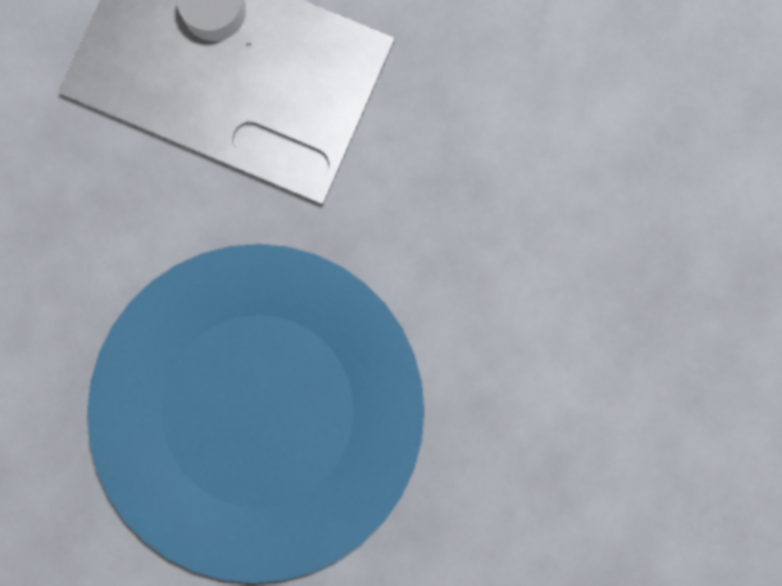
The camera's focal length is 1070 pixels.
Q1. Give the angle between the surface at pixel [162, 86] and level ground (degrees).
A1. 0°.

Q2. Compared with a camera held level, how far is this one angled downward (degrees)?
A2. 85°.

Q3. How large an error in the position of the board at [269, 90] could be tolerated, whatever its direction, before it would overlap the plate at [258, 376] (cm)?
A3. 3.8 cm.

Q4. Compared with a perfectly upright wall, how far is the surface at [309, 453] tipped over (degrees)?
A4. 90°.

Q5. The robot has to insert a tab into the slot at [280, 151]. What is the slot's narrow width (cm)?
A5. 2.6 cm.

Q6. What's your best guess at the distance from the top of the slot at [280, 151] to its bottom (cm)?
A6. 0.8 cm.

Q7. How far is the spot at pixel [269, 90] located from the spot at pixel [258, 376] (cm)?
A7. 20.9 cm.

